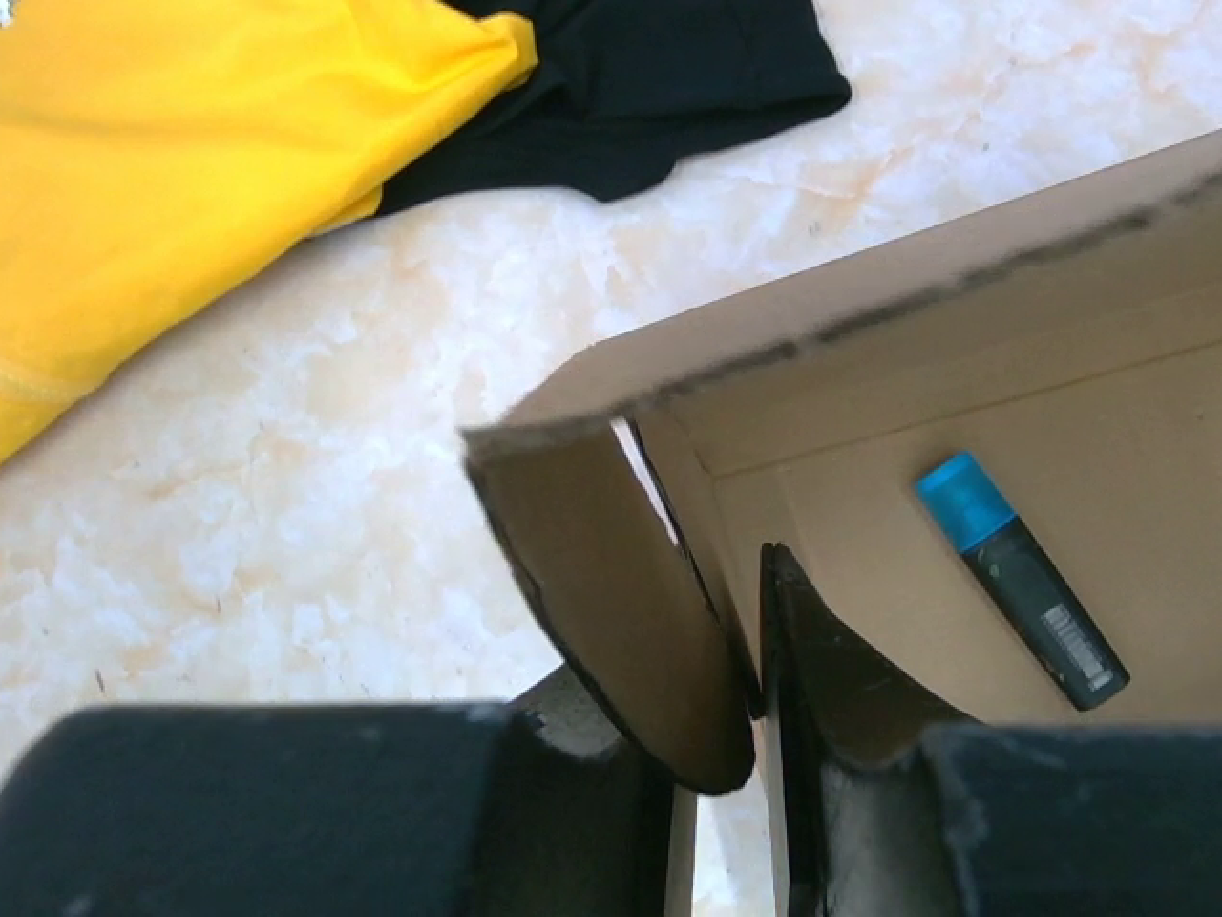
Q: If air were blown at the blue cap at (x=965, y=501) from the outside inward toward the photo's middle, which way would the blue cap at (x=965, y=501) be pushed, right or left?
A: Left.
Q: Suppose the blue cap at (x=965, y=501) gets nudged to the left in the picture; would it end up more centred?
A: Yes.
